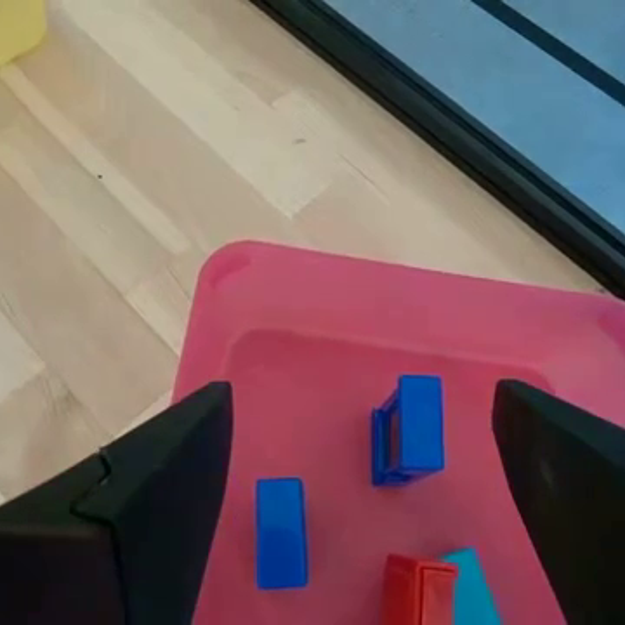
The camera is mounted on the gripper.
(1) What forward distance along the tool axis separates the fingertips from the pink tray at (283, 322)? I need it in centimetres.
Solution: approximately 16.7 cm
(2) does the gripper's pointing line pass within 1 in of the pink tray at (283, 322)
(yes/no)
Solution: no
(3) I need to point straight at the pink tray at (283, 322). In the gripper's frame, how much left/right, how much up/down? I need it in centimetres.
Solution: 2.7 cm to the left, then 5.0 cm down
